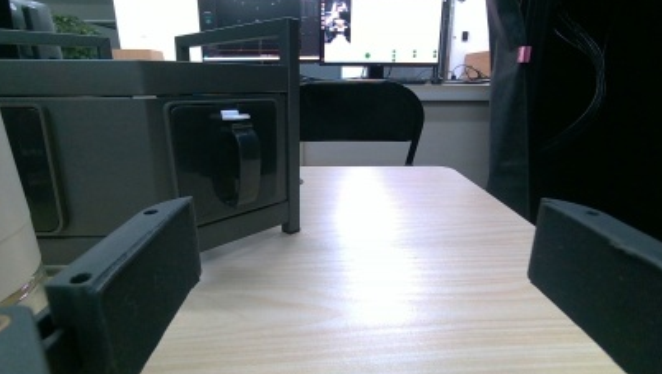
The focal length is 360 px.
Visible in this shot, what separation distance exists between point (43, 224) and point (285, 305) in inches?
4.88

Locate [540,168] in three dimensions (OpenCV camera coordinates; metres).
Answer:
(0.744, -0.064, 1.267)

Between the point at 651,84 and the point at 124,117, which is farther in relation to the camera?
the point at 651,84

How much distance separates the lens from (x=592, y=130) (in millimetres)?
1171

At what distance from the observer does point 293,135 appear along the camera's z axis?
0.755ft

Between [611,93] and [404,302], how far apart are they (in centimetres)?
133.1

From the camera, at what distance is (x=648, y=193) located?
42.90 inches

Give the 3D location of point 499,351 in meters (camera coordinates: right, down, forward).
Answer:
(0.065, 0.064, 0.137)

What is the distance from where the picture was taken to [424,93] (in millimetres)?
1553

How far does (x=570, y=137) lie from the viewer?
1186mm

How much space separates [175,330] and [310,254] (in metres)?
0.089

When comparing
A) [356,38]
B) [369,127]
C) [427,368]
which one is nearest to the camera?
[427,368]

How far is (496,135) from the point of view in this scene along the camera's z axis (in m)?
1.297

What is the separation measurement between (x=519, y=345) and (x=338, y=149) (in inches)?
51.36

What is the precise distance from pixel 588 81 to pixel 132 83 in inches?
55.07

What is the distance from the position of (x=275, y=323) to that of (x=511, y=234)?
0.180 m

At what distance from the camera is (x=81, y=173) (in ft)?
0.554

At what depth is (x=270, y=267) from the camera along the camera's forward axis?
0.655 ft

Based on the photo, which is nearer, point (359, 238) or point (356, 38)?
point (359, 238)

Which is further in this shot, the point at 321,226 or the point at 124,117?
the point at 321,226

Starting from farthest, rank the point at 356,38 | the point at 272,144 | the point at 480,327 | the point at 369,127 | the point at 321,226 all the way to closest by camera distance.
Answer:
the point at 356,38 > the point at 369,127 > the point at 321,226 > the point at 272,144 > the point at 480,327

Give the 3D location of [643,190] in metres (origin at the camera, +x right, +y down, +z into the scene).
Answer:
(0.961, 0.010, 1.099)

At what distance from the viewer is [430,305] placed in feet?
0.547
